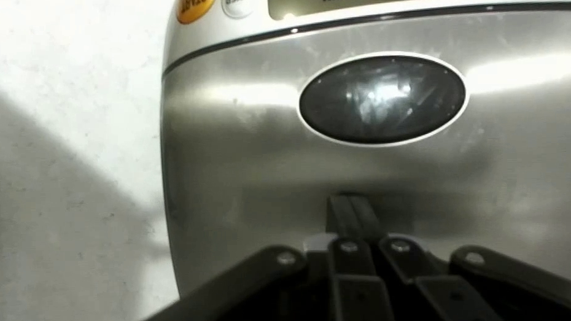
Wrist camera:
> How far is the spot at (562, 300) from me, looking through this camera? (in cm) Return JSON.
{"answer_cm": 10.4}
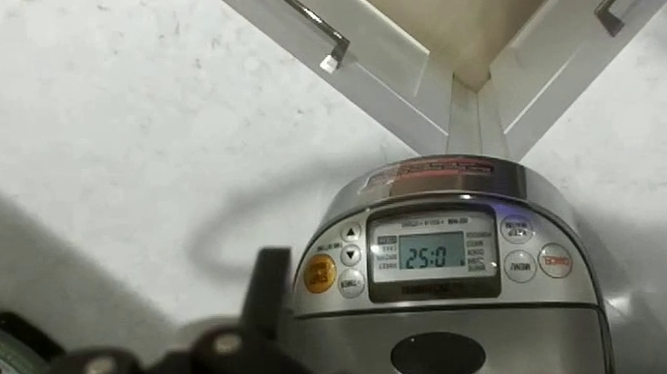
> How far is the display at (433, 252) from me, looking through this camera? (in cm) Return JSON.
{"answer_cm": 45.8}
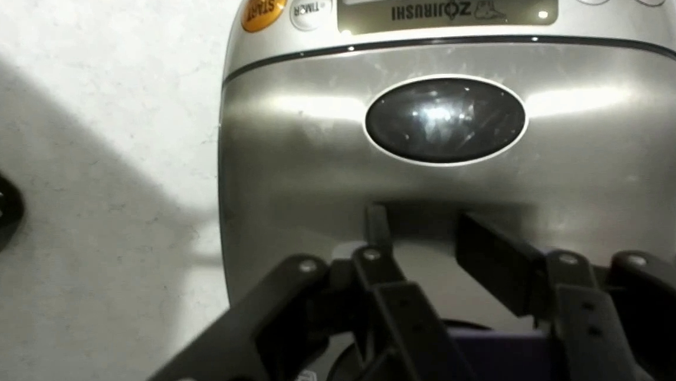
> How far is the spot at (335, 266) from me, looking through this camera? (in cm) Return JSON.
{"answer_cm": 12.9}
